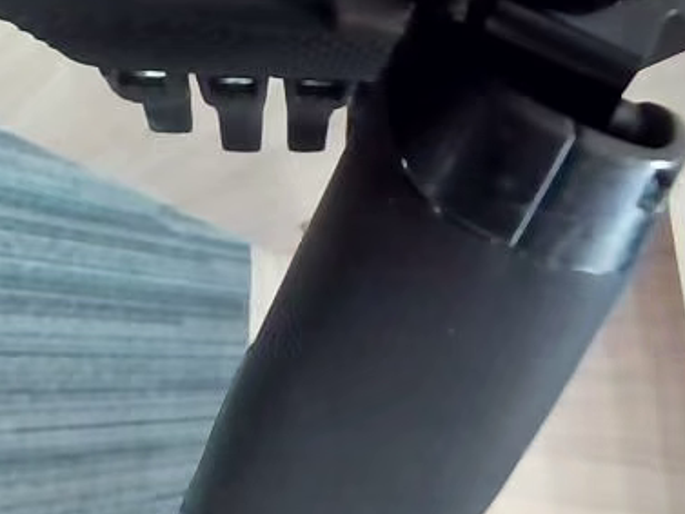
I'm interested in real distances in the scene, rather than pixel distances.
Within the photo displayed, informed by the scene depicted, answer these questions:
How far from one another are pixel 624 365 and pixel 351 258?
71.1 centimetres

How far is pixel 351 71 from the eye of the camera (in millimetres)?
74

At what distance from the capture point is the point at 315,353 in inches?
2.23

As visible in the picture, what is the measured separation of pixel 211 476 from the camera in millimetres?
68

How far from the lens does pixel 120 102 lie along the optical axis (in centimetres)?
36.6

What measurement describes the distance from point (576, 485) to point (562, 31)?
75.3 cm

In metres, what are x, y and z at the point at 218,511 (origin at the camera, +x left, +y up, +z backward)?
(0.015, -0.031, -0.066)

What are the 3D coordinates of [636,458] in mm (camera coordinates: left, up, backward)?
(-335, -230, -644)

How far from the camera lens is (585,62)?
5.2 centimetres

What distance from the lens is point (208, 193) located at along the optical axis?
49.1 cm

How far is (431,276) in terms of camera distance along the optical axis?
52mm

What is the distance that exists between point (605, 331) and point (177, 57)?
0.717 meters

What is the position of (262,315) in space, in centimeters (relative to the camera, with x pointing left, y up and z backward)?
(9.7, -6.9, -64.9)

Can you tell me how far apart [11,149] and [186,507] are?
53.2 cm

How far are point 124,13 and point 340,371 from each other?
0.044 metres

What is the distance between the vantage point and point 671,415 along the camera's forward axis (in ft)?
2.045

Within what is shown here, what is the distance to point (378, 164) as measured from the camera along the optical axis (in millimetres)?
52

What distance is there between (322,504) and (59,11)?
6.0 centimetres
